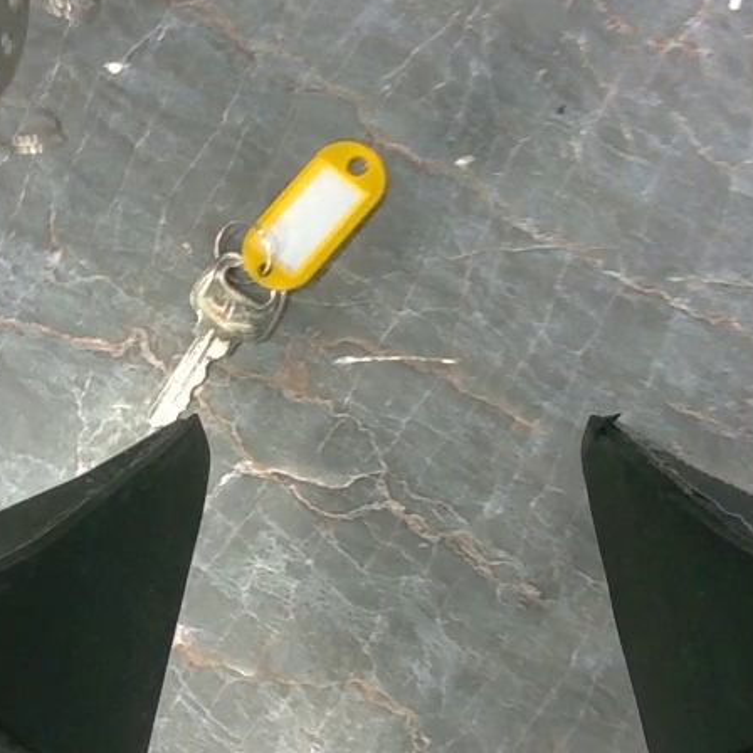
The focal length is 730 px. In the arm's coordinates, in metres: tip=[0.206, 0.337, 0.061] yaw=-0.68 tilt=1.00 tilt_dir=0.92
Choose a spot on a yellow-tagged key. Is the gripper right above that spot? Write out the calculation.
Yellow-tagged key: pixel (323, 205)
Going straight down, the gripper lands at: (402, 433)
Error right in the image ≈ -0.022 m
Error up in the image ≈ 0.062 m
Image right, in the arm's axes = (cos(yaw), sin(yaw)) = (cos(-0.68), sin(-0.68)) = (0.778, -0.629)
Image up, in the arm's axes = (-sin(yaw), cos(yaw)) = (0.629, 0.778)
Move = error right · image right + error up · image up = -0.022 · (0.778, -0.629) + 0.062 · (0.629, 0.778) = (0.022, 0.062) m
Goal = tip + move = (0.206, 0.337) + (0.022, 0.062) = (0.228, 0.399) m
Distance to move = √(0.022² + 0.062²) = 0.066 m
Lined up (within 0.02 m)? 0.066 ≥ 0.02, so no
